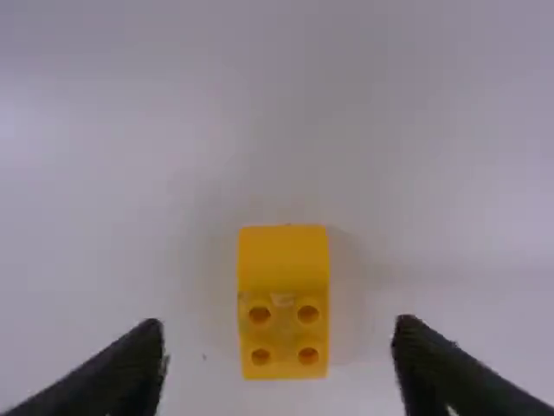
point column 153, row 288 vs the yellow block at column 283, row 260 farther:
point column 153, row 288
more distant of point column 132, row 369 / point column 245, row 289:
point column 245, row 289
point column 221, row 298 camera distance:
13.5 cm
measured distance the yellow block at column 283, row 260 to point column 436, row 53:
8.4 cm
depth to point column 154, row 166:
12.1 cm
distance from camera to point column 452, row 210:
12.5 cm
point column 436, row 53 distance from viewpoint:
11.1 cm
